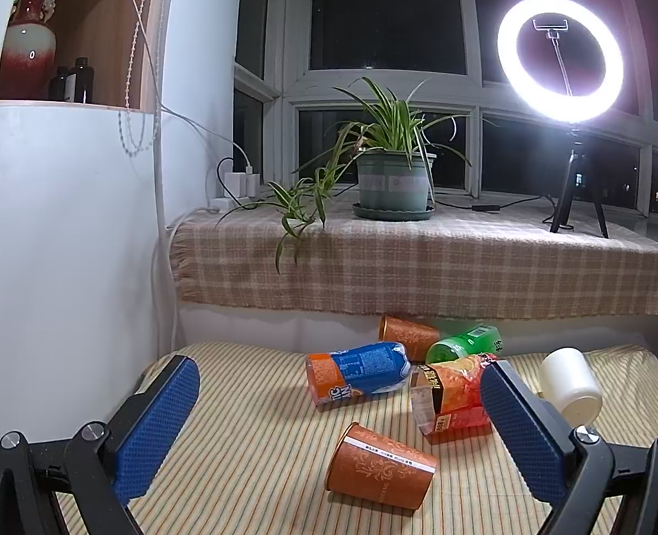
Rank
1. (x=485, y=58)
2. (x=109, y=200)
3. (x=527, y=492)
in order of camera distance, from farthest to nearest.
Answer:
1. (x=485, y=58)
2. (x=109, y=200)
3. (x=527, y=492)

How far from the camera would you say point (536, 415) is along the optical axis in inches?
2.80

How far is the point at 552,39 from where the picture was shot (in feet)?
1.363

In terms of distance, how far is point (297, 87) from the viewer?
1.094m

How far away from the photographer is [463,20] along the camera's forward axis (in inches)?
37.02

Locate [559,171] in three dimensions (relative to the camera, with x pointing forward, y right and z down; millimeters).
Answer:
(1076, 910, -378)

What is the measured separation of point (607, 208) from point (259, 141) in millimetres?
1440

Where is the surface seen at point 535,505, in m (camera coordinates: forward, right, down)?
(0.212, 0.189, 0.222)

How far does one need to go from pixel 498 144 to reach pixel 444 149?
0.687 feet

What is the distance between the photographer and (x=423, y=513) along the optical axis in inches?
9.15

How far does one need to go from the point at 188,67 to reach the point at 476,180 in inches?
39.07

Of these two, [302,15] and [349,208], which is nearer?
[349,208]

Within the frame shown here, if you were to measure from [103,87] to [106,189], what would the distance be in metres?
0.228

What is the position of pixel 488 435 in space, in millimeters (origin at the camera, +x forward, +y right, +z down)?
(318, 178, 189)

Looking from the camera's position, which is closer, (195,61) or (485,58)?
(195,61)

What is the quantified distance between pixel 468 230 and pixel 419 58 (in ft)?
2.958

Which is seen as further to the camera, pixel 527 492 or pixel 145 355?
pixel 145 355

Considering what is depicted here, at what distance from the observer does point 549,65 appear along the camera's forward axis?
0.439m

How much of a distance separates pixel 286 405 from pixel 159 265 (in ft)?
1.032

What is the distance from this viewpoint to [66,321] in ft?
1.036

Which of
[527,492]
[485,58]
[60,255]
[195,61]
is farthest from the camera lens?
[485,58]

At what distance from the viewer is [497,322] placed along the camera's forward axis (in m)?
0.476

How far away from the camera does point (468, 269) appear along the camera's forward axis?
1.514ft
